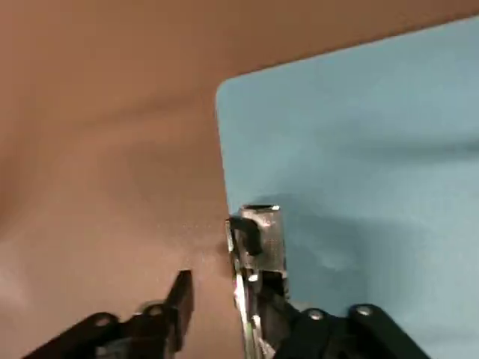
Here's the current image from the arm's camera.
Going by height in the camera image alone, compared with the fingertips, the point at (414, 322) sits lower.
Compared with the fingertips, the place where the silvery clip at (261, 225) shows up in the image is higher.
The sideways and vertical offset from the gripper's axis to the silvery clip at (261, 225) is 19 millimetres right and 35 millimetres up.
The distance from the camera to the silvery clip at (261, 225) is 140 millimetres.
